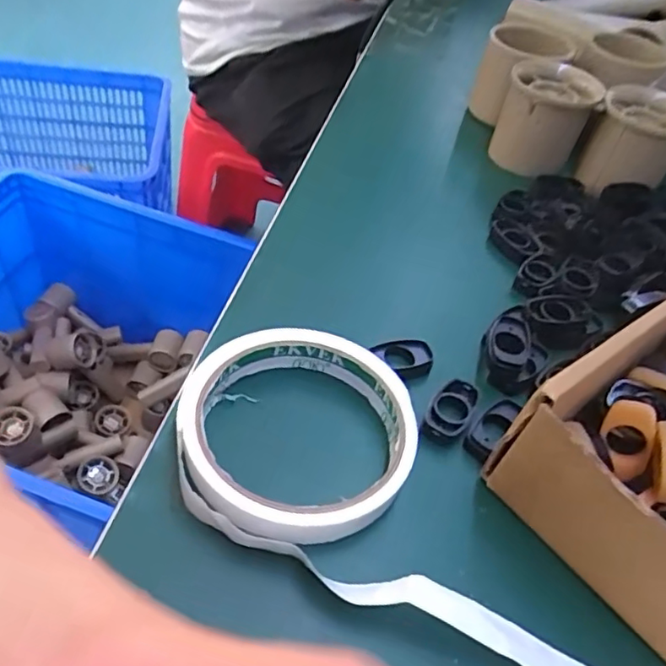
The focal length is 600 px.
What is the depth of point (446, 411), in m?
0.26
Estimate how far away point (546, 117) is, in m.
0.37
